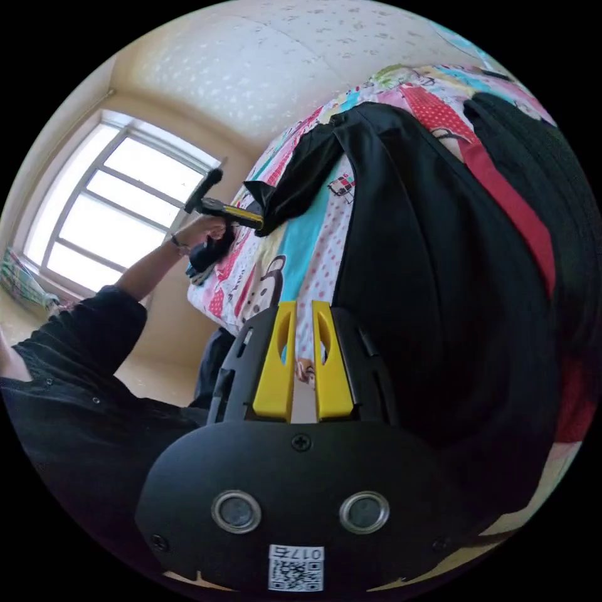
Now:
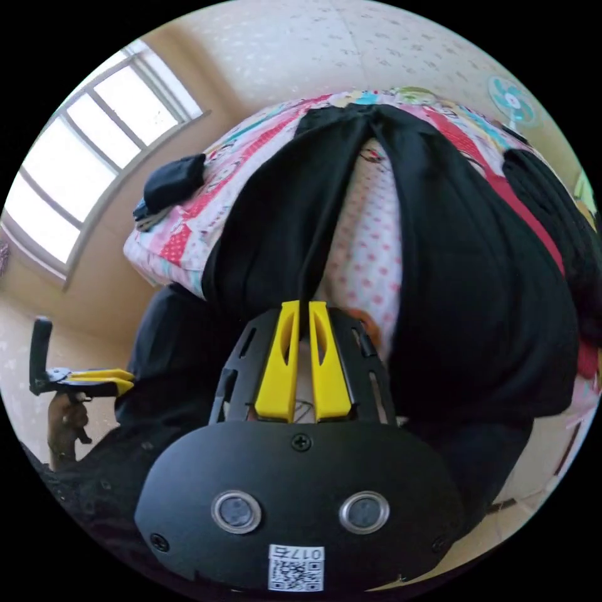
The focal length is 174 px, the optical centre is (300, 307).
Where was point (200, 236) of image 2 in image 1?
[228, 299]
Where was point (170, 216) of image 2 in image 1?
[213, 273]
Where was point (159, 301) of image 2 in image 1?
[212, 345]
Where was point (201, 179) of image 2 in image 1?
[232, 234]
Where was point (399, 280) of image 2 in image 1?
hidden
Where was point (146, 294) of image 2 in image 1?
[215, 327]
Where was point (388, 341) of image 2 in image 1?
hidden
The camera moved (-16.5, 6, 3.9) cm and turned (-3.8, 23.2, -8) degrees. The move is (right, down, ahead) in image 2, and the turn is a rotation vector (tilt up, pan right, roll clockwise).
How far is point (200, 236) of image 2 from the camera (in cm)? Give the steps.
Match in image 1: (228, 299)
Lens distortion: too large to triangulate
Depth ≈ 35.0 cm
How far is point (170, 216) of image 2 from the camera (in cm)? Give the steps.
Match in image 1: (213, 273)
Lens distortion: too large to triangulate
Depth ≈ 50.1 cm
